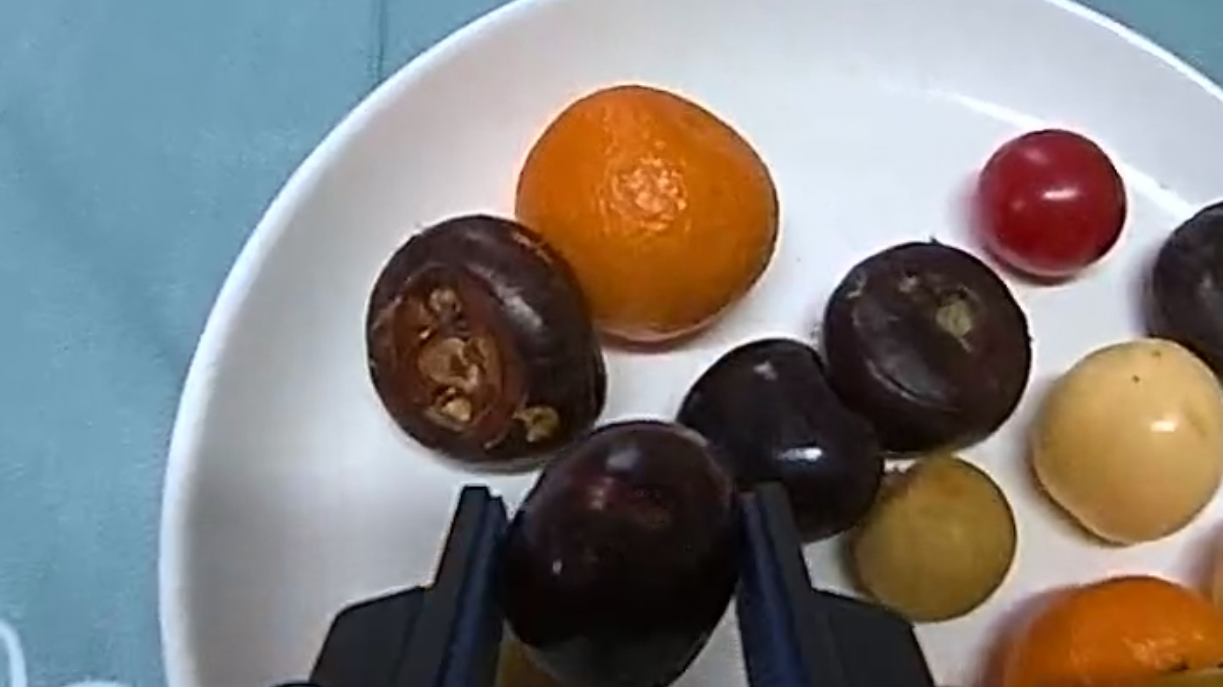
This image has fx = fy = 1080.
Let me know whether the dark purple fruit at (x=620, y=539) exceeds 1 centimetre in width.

yes

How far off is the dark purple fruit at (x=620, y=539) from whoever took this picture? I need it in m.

0.11

